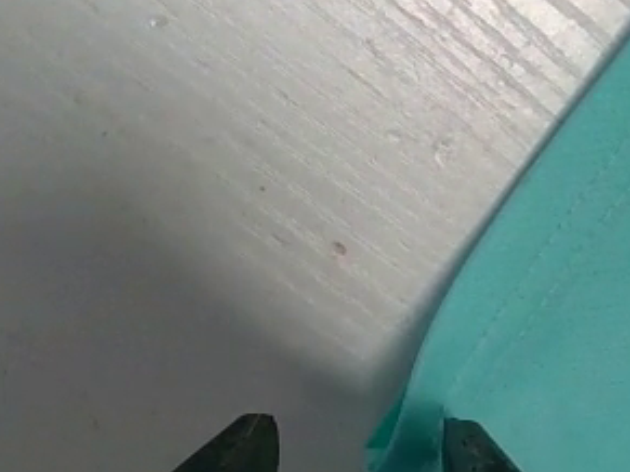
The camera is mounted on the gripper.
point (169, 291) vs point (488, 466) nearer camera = Point (488, 466).
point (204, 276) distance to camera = 15 centimetres.
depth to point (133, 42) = 14 centimetres.
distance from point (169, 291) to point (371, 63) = 5 centimetres.
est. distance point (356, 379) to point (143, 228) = 5 centimetres.
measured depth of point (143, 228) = 15 centimetres.
